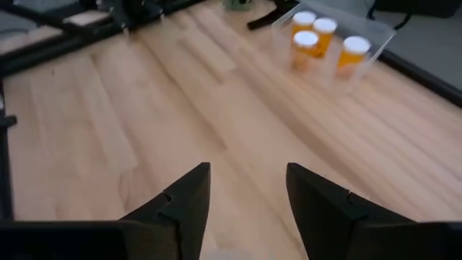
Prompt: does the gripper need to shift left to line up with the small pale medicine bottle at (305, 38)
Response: No

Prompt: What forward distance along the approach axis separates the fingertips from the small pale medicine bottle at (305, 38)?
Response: That'd be 40.0 centimetres.

